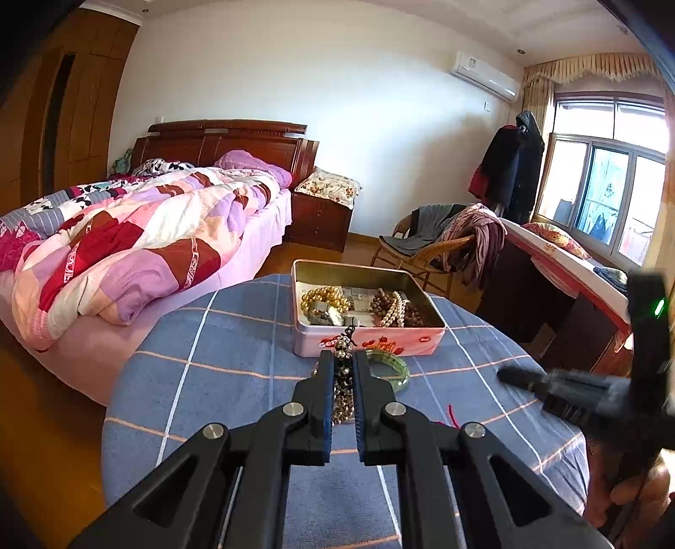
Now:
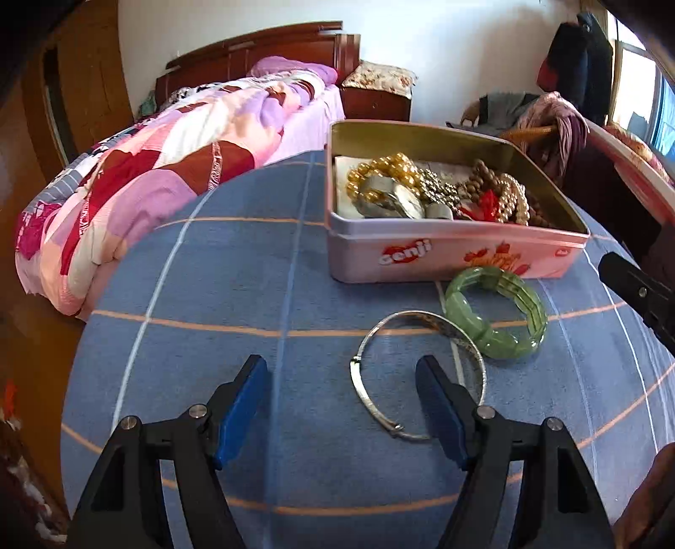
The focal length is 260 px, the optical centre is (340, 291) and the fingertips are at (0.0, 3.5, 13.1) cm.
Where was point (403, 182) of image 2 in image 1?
[334, 304]
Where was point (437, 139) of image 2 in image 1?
[358, 272]
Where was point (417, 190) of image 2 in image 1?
[341, 309]
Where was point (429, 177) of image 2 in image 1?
[349, 299]
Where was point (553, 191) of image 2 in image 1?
[429, 303]
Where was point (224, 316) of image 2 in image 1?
[238, 367]
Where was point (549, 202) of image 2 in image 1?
[427, 309]
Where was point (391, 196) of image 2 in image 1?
[326, 313]
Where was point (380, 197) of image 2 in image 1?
[320, 313]
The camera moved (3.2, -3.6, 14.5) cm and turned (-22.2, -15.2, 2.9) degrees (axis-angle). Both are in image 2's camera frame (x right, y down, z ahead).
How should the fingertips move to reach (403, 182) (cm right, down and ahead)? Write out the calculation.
Match in image 1: (334, 304)
Lens distortion: too large to triangulate
Depth ~ 18.2 cm
Right of the camera ~ 4.9 cm
Down from the camera ~ -8.3 cm
From the fingertips = (right, down, depth) - fingertips = (4.9, -8.3, 18.2) - (0.0, 3.5, 13.1) = (4.9, -11.8, 5.1) cm
Between the fingers? no
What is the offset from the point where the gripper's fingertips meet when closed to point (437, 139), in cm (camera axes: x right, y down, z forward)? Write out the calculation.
Match in image 1: (358, 272)
Lens distortion: too large to triangulate
Depth ~ 21.8 cm
Right of the camera ~ 9.9 cm
Down from the camera ~ -15.4 cm
From the fingertips = (right, down, depth) - fingertips = (9.9, -15.4, 21.8) - (0.0, 3.5, 13.1) = (9.9, -18.9, 8.7) cm
Between the fingers? no
